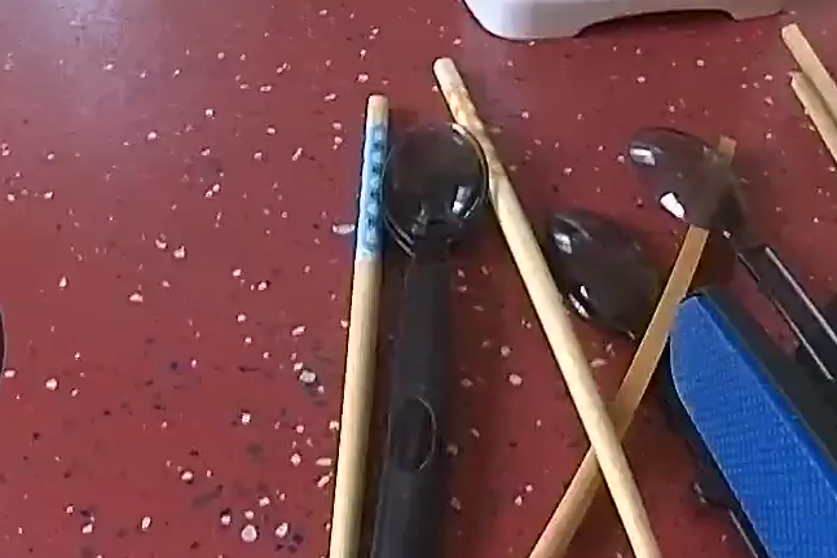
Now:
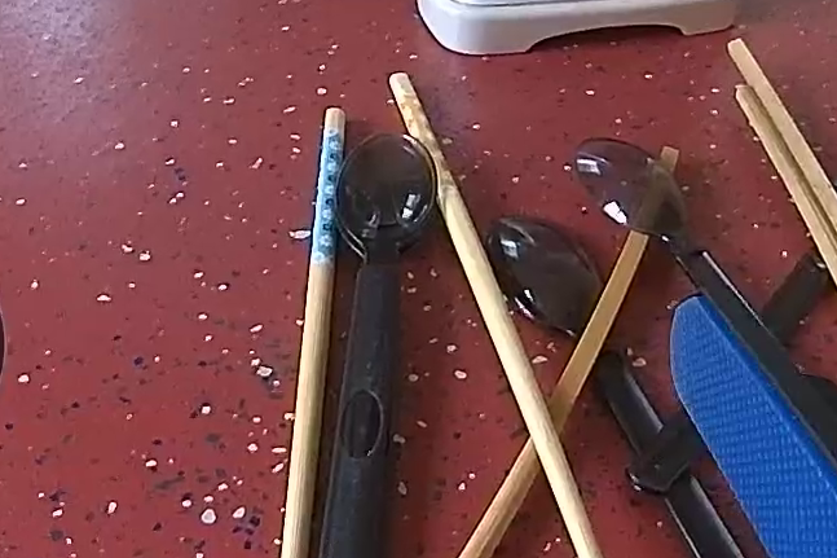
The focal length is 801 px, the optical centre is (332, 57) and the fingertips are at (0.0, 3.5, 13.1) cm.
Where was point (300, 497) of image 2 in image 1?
[347, 512]
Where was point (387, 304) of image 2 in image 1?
[437, 305]
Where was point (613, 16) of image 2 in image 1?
out of view
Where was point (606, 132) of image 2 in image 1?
[659, 121]
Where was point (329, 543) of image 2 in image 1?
out of view
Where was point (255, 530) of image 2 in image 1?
[299, 548]
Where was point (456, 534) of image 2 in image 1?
[512, 551]
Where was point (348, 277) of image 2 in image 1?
[396, 276]
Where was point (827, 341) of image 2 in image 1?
out of view
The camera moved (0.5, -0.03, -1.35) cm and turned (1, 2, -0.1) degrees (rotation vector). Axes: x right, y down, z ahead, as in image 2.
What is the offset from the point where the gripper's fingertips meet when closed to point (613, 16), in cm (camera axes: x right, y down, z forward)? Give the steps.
Same point in image 1: out of view, so can't triangulate
Depth ≈ 33.6 cm
Right of the camera ≈ 12.3 cm
Down from the camera ≈ -1.8 cm
From the fingertips = (right, down, depth) − fingertips = (12.3, -1.8, 33.6) − (0.0, 3.5, 13.1) = (12.3, -5.3, 20.5) cm
Between the fingers? no
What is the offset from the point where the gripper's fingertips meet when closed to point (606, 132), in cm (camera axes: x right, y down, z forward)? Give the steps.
Same point in image 1: (659, 121)
Lens distortion: too large to triangulate
Depth ≈ 28.8 cm
Right of the camera ≈ 10.3 cm
Down from the camera ≈ 2.8 cm
From the fingertips = (right, down, depth) − fingertips = (10.3, 2.8, 28.8) − (0.0, 3.5, 13.1) = (10.3, -0.7, 15.7) cm
Between the fingers? no
